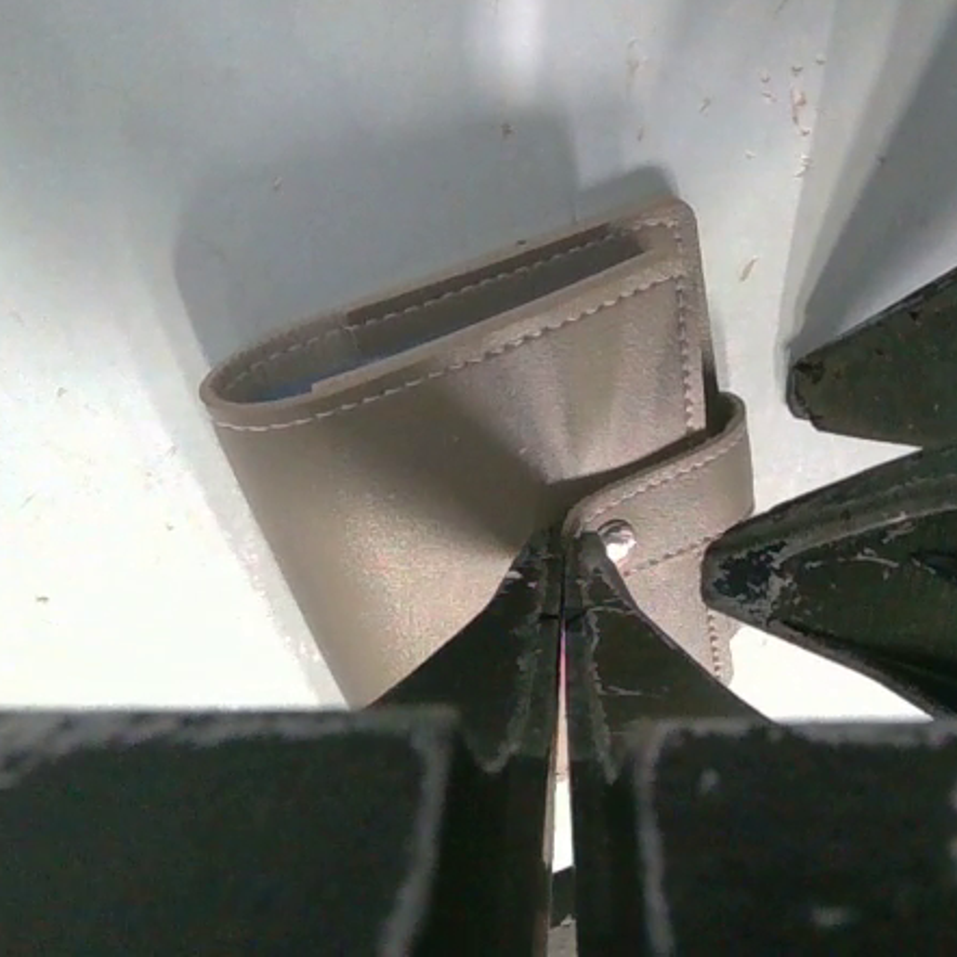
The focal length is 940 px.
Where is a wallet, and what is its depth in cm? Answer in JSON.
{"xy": [496, 405], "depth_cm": 13.5}
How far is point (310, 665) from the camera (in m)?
0.168
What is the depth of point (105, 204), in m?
0.117
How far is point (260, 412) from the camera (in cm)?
12.6
